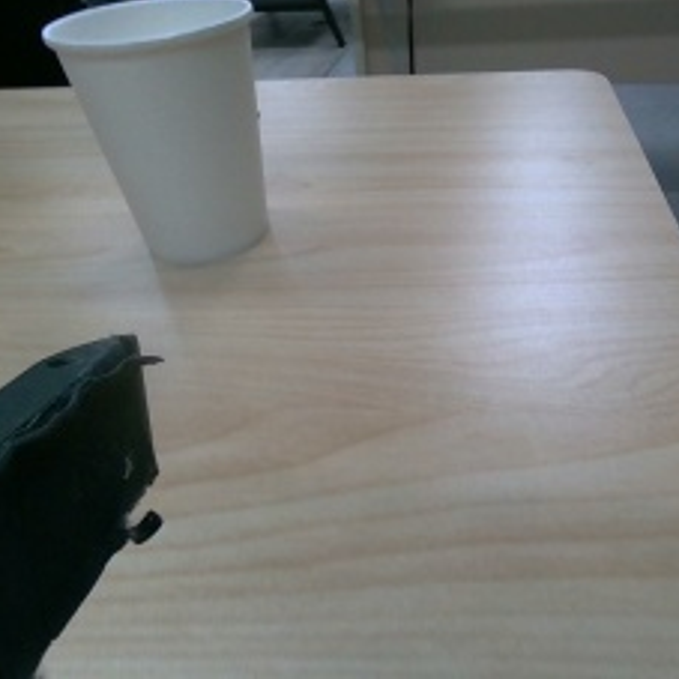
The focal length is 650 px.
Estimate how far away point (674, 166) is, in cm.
190.7
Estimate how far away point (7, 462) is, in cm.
6.0
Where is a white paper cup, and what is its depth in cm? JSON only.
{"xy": [154, 52], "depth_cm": 21.2}
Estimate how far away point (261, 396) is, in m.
0.203
